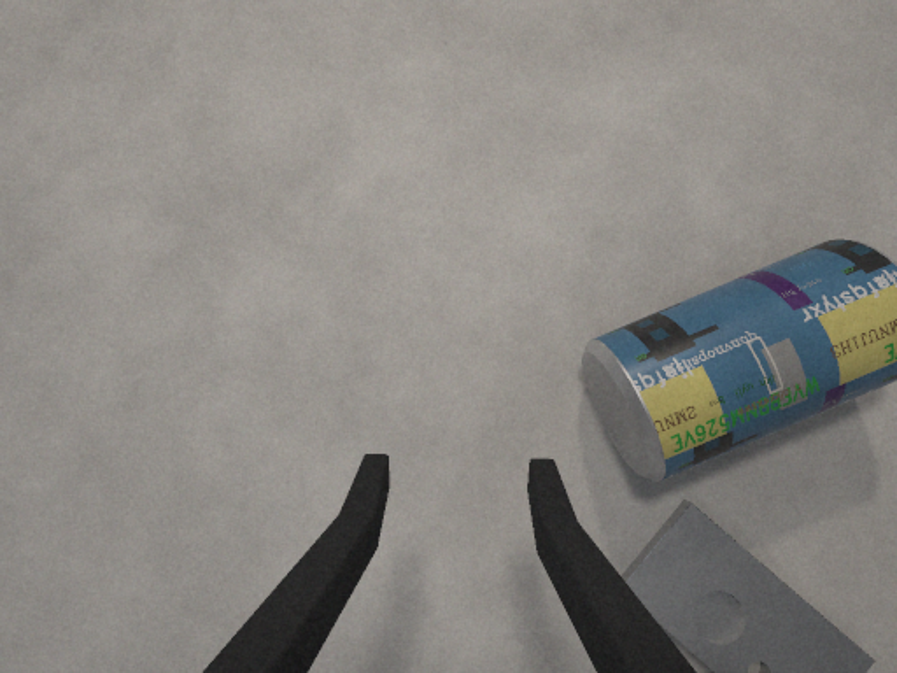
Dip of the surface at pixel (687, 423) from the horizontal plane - 20°
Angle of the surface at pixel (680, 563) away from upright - 90°
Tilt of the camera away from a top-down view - 8°
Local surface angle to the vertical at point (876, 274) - 68°
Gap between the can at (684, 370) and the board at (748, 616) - 2.6 cm
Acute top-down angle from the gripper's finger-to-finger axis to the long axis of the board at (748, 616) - 40°
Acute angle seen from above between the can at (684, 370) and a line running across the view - 23°
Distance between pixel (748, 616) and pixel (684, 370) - 12.8 cm
